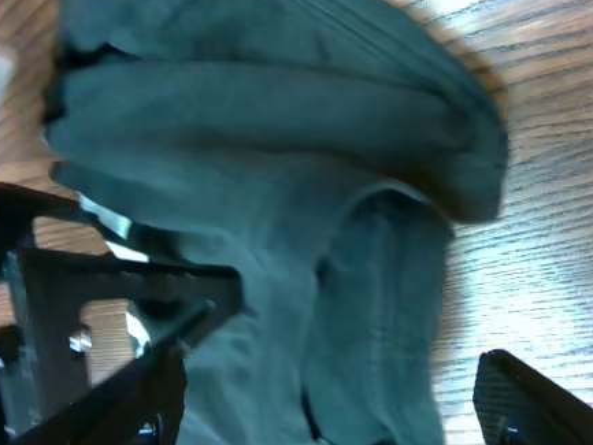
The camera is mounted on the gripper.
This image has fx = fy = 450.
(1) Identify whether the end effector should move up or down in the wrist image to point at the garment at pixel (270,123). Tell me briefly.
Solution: Up, toward the garment.
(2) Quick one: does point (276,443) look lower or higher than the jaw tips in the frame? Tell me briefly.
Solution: In the frame, point (276,443) appears lower than the jaw tips.
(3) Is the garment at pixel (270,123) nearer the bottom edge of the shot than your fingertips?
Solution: No.
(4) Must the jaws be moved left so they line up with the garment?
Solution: yes
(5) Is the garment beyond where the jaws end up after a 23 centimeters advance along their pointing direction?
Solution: no
